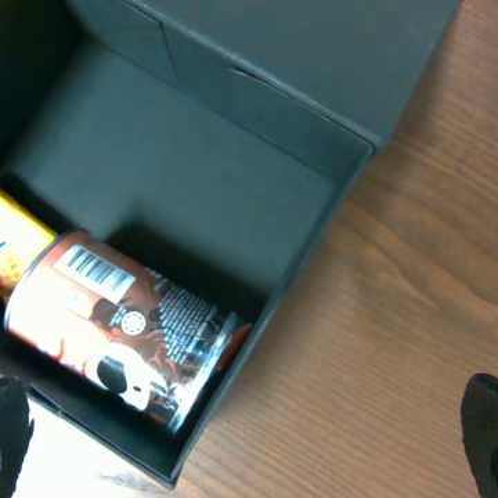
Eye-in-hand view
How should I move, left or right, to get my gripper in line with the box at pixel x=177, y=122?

left

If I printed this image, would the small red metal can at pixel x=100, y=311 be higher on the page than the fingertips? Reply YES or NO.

YES.

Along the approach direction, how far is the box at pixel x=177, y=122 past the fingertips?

223 millimeters along the approach axis.

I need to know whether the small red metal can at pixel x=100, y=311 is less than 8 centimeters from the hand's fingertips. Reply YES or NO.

NO

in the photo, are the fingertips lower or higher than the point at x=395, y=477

In the photo, the fingertips appear higher than the point at x=395, y=477.

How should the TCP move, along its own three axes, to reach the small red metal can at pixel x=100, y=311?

It's 67 millimeters to the left, 46 millimeters down and 109 millimeters forward in the gripper's frame.

